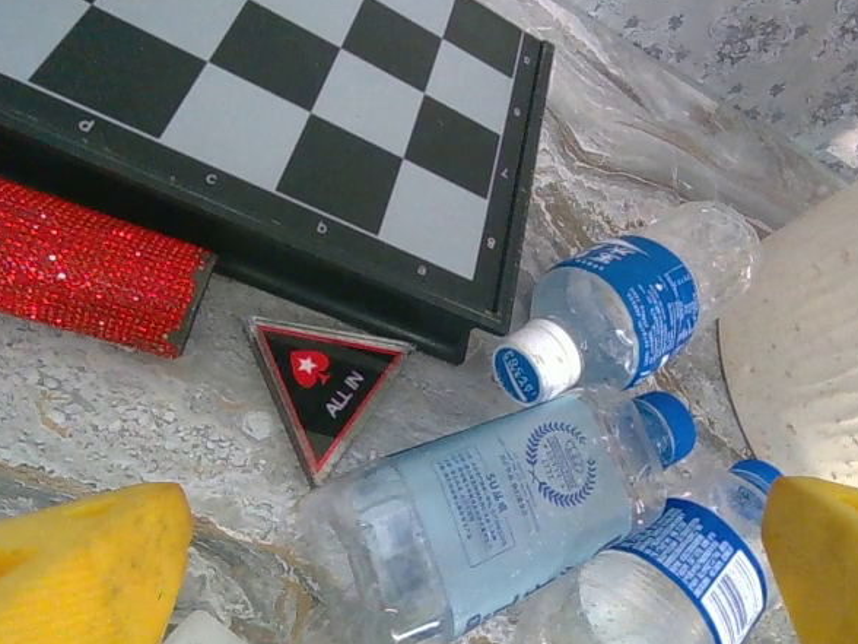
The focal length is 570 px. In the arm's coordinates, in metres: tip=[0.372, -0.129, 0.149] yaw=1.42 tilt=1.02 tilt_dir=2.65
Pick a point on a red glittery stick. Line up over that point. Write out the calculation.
Red glittery stick: pixel (73, 267)
Where the gripper would land: (288, 557)
Error right in the picture ≈ -0.082 m
Error up in the picture ≈ 0.072 m
Picture right, in the arm's axes = (cos(yaw), sin(yaw)) = (cos(1.42), sin(1.42)) = (0.150, 0.989)
Picture up, in the arm's axes = (-sin(yaw), cos(yaw)) = (-0.989, 0.150)
Move = error right × picture right + error up × picture up = -0.082 × (0.150, 0.989) + 0.072 × (-0.989, 0.150) = (-0.084, -0.070) m
Target = tip + move = (0.372, -0.129) + (-0.084, -0.070) = (0.288, -0.199) m
Distance to move = √((-0.084)² + (-0.070)²) = 0.109 m
Lined up before the move (within 0.02 m)? 0.109 ≥ 0.02, so no
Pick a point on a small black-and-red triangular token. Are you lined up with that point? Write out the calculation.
Small black-and-red triangular token: pixel (327, 377)
Where the gripper would land: (288, 557)
Error right in the picture ≈ 0.004 m
Error up in the picture ≈ 0.062 m
Picture right, in the arm's axes = (cos(yaw), sin(yaw)) = (cos(1.42), sin(1.42)) = (0.150, 0.989)
Picture up, in the arm's axes = (-sin(yaw), cos(yaw)) = (-0.989, 0.150)
Move = error right × picture right + error up × picture up = 0.004 × (0.150, 0.989) + 0.062 × (-0.989, 0.150) = (-0.061, 0.013) m
Target = tip + move = (0.372, -0.129) + (-0.061, 0.013) = (0.311, -0.116) m
Distance to move = √((-0.061)² + 0.013²) = 0.062 m
Lined up (within 0.02 m)? 0.062 ≥ 0.02, so no
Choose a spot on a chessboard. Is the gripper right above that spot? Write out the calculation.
Chessboard: pixel (314, 113)
Where the gripper would land: (288, 557)
Error right in the picture ≈ -0.023 m, ignoring height (the point only appears right of the landing spot because of the viewpoint)
Error up in the picture ≈ 0.153 m
Picture right, in the arm's axes = (cos(yaw), sin(yaw)) = (cos(1.42), sin(1.42)) = (0.150, 0.989)
Picture up, in the arm's axes = (-sin(yaw), cos(yaw)) = (-0.989, 0.150)
Move = error right × picture right + error up × picture up = -0.023 × (0.150, 0.989) + 0.153 × (-0.989, 0.150) = (-0.155, 0.000) m
Target = tip + move = (0.372, -0.129) + (-0.155, 0.000) = (0.217, -0.129) m
Distance to move = √((-0.155)² + 0.000²) = 0.155 m
Lined up (within 0.02 m)? 0.155 ≥ 0.02, so no
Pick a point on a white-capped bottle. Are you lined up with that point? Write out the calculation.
White-capped bottle: pixel (615, 310)
Where the gripper would land: (288, 557)
Error right in the picture ≈ 0.103 m
Error up in the picture ≈ 0.090 m
Picture right, in the arm's axes = (cos(yaw), sin(yaw)) = (cos(1.42), sin(1.42)) = (0.150, 0.989)
Picture up, in the arm's axes = (-sin(yaw), cos(yaw)) = (-0.989, 0.150)
Move = error right × picture right + error up × picture up = 0.103 × (0.150, 0.989) + 0.090 × (-0.989, 0.150) = (-0.074, 0.115) m
Target = tip + move = (0.372, -0.129) + (-0.074, 0.115) = (0.298, -0.014) m
Distance to move = √((-0.074)² + 0.115²) = 0.137 m
Lined up (within 0.02 m)? 0.137 ≥ 0.02, so no
